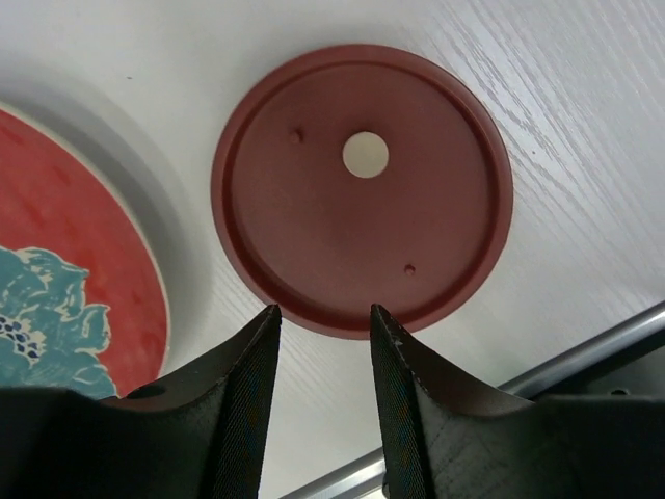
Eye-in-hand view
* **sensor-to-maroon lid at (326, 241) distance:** 211 millimeters.
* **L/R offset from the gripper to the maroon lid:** 1 millimeter right.
